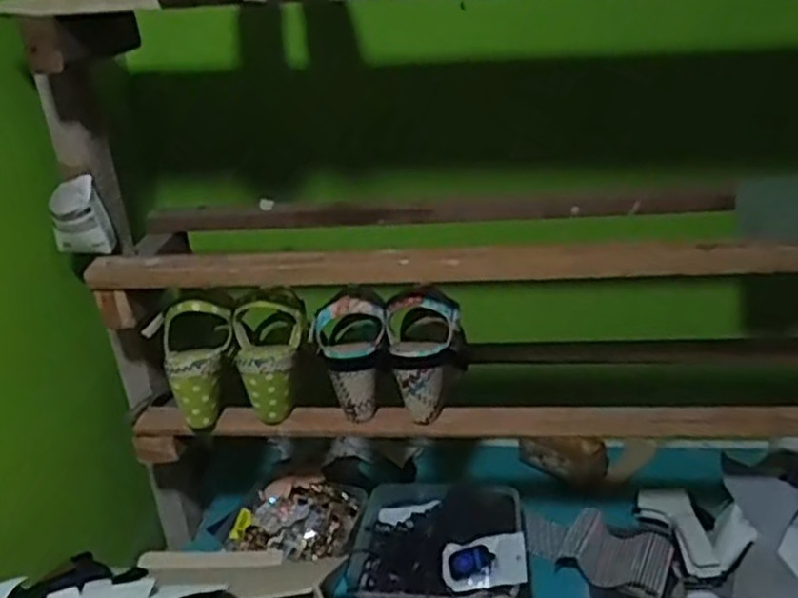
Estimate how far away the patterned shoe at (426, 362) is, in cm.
81.8
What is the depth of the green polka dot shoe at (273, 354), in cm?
83.7
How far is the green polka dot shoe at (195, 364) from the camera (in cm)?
83.9
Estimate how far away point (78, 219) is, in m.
0.794
